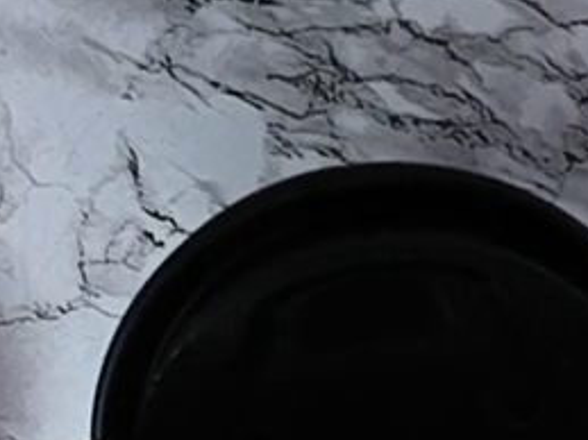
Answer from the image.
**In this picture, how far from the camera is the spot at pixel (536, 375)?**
0.092 meters

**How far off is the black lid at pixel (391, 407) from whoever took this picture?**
0.092 meters

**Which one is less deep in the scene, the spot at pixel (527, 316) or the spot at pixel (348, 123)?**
the spot at pixel (527, 316)

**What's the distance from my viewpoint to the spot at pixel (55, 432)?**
0.223 meters

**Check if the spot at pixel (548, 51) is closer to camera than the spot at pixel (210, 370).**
no

